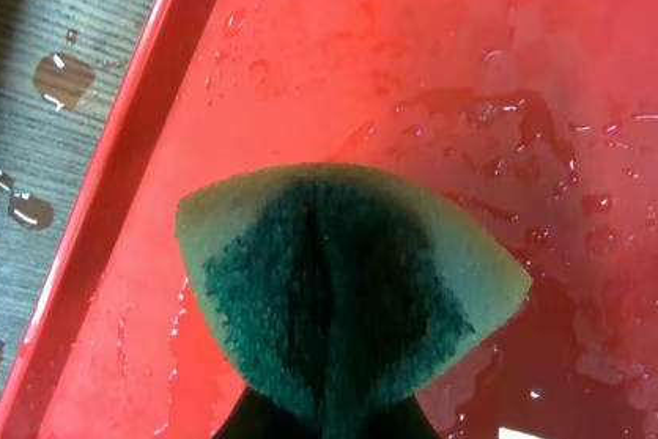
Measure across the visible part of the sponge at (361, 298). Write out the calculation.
True size ~ 4.2 cm
Endpoints: (257, 172), (430, 380)
Apparent size = sqrt((430 - 257)**2 + (380 - 172)**2) = 271 px
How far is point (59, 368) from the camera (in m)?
0.18
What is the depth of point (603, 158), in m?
0.19
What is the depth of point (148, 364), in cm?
18.2
